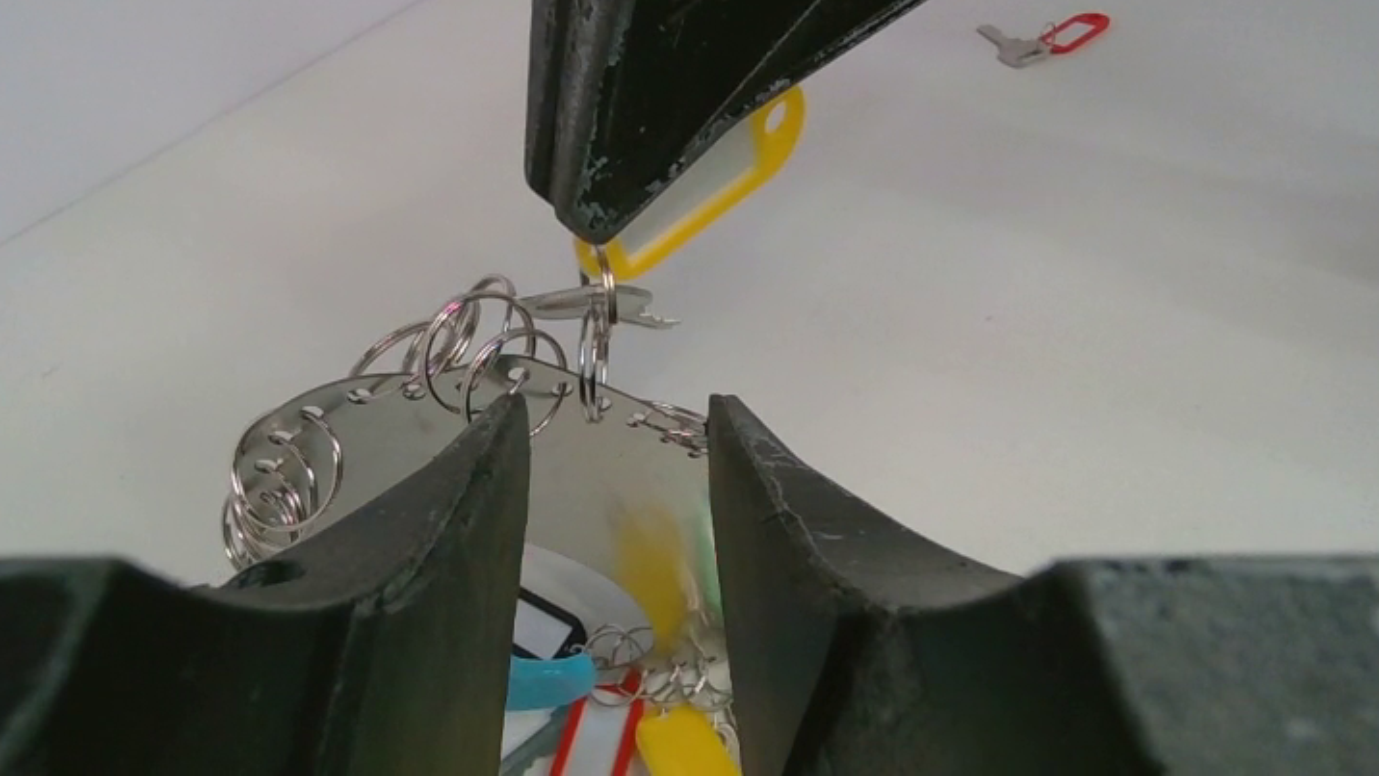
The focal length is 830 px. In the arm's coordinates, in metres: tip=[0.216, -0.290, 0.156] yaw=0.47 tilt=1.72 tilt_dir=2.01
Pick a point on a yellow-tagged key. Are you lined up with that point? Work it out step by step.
Yellow-tagged key: pixel (675, 738)
Where the gripper would land, going straight down: (616, 417)
Error right in the picture ~ -0.012 m (measured parallel to the ground, though from here the point appears right of the landing spot)
Error up in the picture ~ 0.001 m
Picture right, in the arm's axes = (cos(yaw), sin(yaw)) = (cos(0.47), sin(0.47)) = (0.892, 0.453)
Picture up, in the arm's axes = (-sin(yaw), cos(yaw)) = (-0.453, 0.892)
Move = error right * picture right + error up * picture up = -0.012 * (0.892, 0.453) + 0.001 * (-0.453, 0.892) = (-0.011, -0.005) m
Target = tip + move = (0.216, -0.290) + (-0.011, -0.005) = (0.205, -0.295) m
Length of the move = sqrt((-0.011)**2 + (-0.005)**2) = 0.012 m
Lined up (within 0.02 m)? 0.012 < 0.02, so yes
